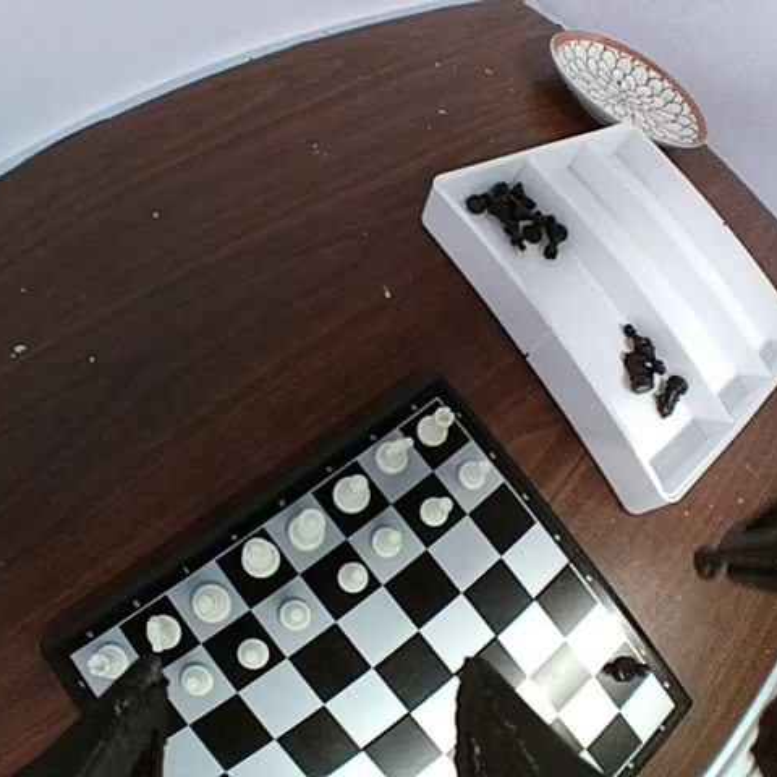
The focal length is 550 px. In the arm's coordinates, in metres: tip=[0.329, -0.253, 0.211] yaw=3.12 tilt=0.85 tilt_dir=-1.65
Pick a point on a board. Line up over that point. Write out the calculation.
Board: at (352, 695)
Going straight down, the gripper lands at: (289, 654)
Gap right in the image ≈ 0.032 m
Gap up in the image ≈ -0.022 m
Image right, in the arm's axes = (cos(yaw), sin(yaw)) = (cos(3.12), sin(3.12)) = (-1.000, 0.022)
Image up, in the arm's axes = (-sin(yaw), cos(yaw)) = (-0.022, -1.000)
Move = gap right × image right + gap up × image up = 0.032 × (-1.000, 0.022) + (-0.022) × (-0.022, -1.000) = (-0.032, 0.023) m
New position = tip + move = (0.329, -0.253) + (-0.032, 0.023) = (0.297, -0.230) m
Distance to move = √((-0.032)² + 0.023²) = 0.039 m
Already lined up (within 0.02 m)? 0.039 ≥ 0.02, so no
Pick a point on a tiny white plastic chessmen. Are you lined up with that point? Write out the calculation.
Tiny white plastic chessmen: at (434, 424)
Going straight down, the gripper lands at: (289, 654)
Gap right in the image ≈ 0.080 m
Gap up in the image ≈ 0.126 m
Image right, in the arm's axes = (cos(yaw), sin(yaw)) = (cos(3.12), sin(3.12)) = (-1.000, 0.022)
Image up, in the arm's axes = (-sin(yaw), cos(yaw)) = (-0.022, -1.000)
Move = gap right × image right + gap up × image up = 0.080 × (-1.000, 0.022) + 0.126 × (-0.022, -1.000) = (-0.083, -0.124) m
New position = tip + move = (0.329, -0.253) + (-0.083, -0.124) = (0.246, -0.377) m
Distance to move = √((-0.083)² + (-0.124)²) = 0.149 m
Lined up (within 0.02 m)? 0.149 ≥ 0.02, so no
